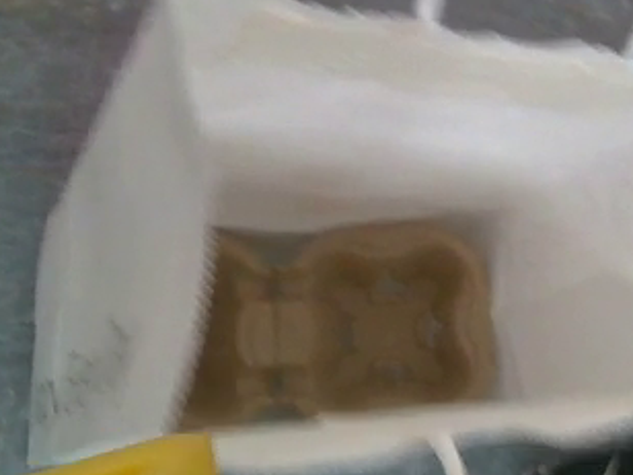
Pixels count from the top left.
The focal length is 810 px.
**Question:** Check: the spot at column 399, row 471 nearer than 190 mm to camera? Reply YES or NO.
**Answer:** NO.

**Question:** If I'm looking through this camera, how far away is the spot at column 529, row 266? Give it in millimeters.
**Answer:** ~385 mm.

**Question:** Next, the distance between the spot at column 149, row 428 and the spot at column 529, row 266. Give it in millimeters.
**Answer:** ~232 mm.

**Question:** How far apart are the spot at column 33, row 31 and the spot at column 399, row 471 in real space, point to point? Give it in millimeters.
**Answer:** ~319 mm.

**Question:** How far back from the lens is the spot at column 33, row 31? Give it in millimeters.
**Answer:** ~454 mm.

